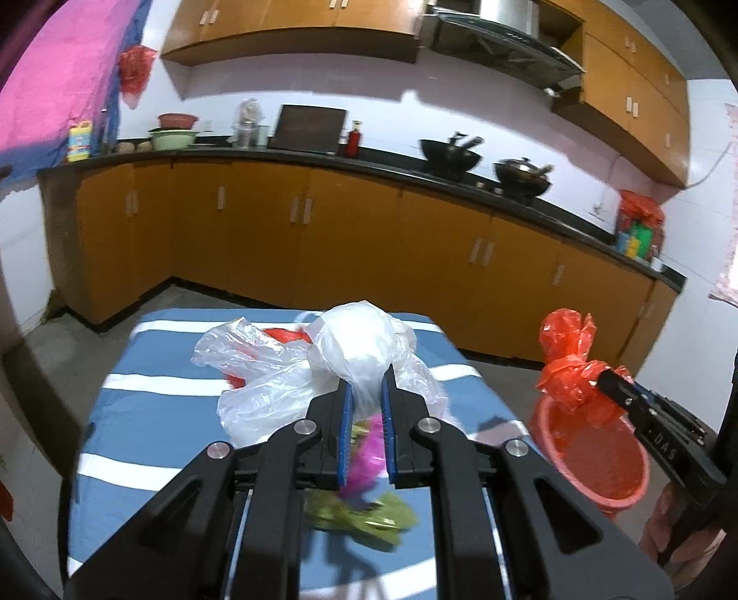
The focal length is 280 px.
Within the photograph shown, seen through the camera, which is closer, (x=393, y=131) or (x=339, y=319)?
(x=339, y=319)

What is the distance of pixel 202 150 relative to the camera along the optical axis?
102.9 centimetres

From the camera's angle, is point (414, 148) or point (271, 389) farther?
point (414, 148)

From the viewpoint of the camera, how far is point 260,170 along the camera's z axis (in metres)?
1.06

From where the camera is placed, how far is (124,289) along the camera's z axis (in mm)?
976

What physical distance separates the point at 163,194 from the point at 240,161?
467mm

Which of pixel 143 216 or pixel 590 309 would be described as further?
pixel 590 309

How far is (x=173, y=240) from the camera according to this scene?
48.44 inches

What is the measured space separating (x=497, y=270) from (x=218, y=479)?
4.073ft

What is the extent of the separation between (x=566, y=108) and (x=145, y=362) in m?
2.03

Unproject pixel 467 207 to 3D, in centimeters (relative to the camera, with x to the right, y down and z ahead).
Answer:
(39.5, -36.5, 104.1)

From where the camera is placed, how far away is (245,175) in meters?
1.07

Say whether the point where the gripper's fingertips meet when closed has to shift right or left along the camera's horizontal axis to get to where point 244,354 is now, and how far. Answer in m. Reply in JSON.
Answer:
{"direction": "left", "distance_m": 0.057}

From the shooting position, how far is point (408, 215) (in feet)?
3.56

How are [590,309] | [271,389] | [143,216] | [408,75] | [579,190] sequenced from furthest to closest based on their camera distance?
[579,190] > [408,75] > [590,309] > [143,216] > [271,389]

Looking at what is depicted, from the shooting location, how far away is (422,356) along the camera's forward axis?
17.90 inches

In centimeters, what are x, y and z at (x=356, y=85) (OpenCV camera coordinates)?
(-7.2, -125.3, 131.8)

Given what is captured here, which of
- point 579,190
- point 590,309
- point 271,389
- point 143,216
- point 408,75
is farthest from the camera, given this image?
point 579,190

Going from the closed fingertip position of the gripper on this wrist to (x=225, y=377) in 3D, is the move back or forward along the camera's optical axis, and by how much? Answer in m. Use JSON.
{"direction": "forward", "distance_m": 0.189}

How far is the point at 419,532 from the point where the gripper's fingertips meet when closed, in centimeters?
19.9

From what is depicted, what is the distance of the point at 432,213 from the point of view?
1.07 m

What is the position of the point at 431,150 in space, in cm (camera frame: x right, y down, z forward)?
(28.6, -68.4, 115.2)

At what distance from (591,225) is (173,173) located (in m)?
2.52

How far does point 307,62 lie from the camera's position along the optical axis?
1.27m

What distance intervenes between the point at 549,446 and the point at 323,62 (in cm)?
198.4

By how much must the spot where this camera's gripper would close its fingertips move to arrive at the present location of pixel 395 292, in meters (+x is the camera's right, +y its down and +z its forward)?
(0.119, -0.067, 1.099)

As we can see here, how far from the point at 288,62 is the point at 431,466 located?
2.02 meters
